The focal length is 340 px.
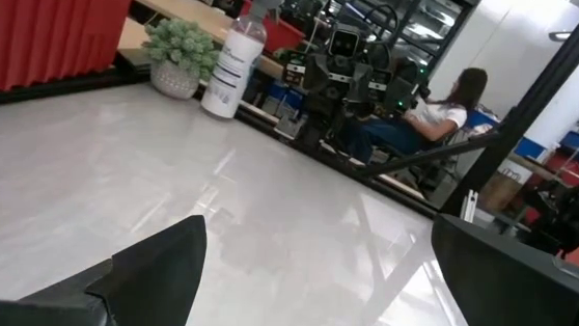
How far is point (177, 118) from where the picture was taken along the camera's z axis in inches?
24.55

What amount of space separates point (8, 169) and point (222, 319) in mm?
249

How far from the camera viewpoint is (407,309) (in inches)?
16.61

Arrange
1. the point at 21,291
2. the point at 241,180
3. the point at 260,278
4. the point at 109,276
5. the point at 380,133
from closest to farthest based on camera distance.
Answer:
the point at 109,276 → the point at 21,291 → the point at 260,278 → the point at 241,180 → the point at 380,133

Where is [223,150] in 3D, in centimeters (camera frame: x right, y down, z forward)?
(-11.8, -2.3, 60.0)

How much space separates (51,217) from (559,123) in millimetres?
4612

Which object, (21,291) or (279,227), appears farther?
(279,227)

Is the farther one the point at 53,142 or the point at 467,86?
the point at 467,86

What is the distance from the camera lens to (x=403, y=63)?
1.924 feet

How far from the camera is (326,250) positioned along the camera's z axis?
1.506ft

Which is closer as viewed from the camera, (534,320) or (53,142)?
(534,320)

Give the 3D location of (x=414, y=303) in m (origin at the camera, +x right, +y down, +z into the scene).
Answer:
(0.168, 0.190, 0.445)

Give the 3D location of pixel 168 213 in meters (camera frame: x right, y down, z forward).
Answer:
(-0.135, 0.056, 0.371)

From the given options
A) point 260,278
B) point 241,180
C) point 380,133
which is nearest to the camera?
point 260,278

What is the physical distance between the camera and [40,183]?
0.321m

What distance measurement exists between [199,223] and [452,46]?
4.848 metres

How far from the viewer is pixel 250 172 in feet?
1.863

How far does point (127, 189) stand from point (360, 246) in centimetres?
34.1

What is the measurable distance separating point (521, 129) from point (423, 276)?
41.1 centimetres

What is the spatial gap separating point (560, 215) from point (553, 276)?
0.865 m

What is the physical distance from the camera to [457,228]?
0.092m

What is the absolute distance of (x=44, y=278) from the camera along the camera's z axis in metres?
0.238

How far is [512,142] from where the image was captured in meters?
0.718
